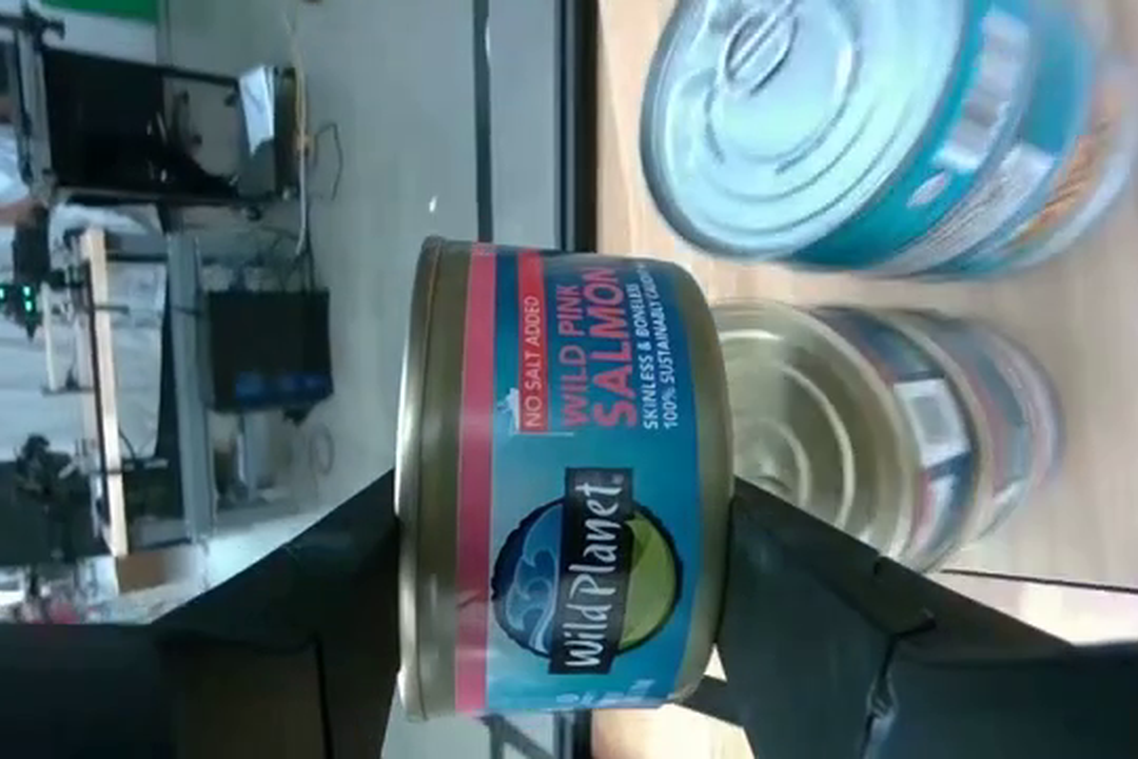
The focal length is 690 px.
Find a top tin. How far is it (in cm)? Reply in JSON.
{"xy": [795, 91], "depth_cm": 15.4}
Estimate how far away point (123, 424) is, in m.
2.652
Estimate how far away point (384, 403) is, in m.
2.444
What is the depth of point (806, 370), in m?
0.153
